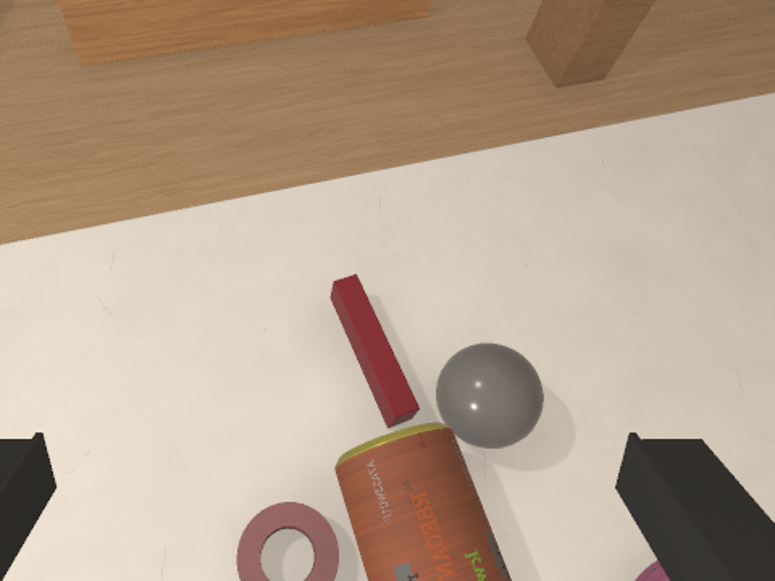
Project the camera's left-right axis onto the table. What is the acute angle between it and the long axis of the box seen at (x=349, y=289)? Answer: 65°.
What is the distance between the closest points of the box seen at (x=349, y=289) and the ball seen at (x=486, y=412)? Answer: 11 mm.
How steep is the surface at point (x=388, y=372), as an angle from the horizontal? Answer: 0°.
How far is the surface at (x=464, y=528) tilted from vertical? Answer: 68°.
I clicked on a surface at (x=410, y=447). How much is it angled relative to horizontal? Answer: 1°.
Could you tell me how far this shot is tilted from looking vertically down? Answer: 29°.
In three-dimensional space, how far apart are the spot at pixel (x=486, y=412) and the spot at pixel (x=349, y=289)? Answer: 124 mm.
